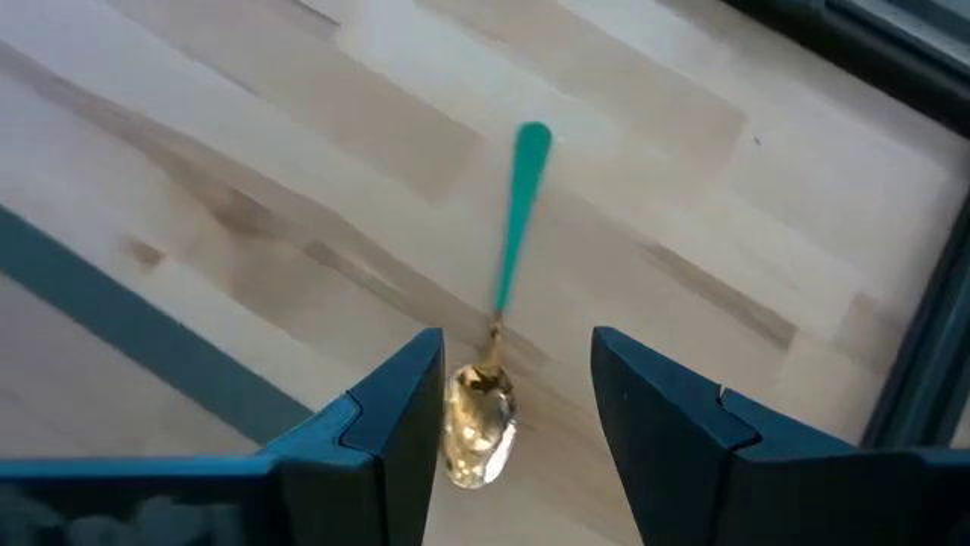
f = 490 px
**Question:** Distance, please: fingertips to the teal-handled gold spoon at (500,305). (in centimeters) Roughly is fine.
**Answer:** I estimate 12 cm.

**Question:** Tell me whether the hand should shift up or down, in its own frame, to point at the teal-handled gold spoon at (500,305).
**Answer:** Move down.

